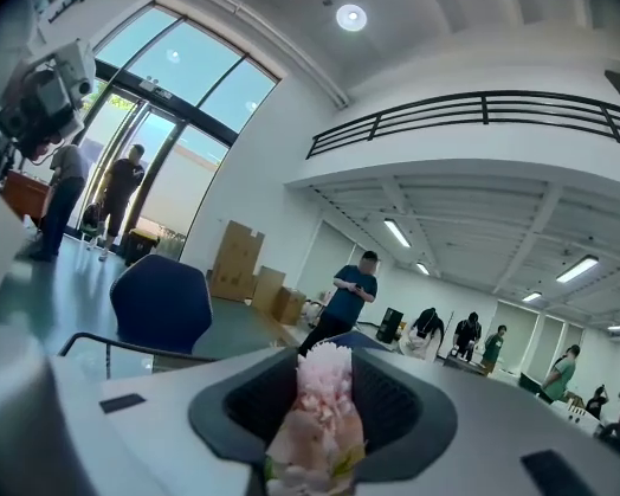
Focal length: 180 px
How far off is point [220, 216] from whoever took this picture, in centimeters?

304.8 cm

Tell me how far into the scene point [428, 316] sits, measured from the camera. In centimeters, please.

144.4 cm

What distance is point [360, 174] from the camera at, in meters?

2.220 m

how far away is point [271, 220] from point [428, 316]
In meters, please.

3.149 m

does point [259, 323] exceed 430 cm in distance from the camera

no

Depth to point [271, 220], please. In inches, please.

142.7 in

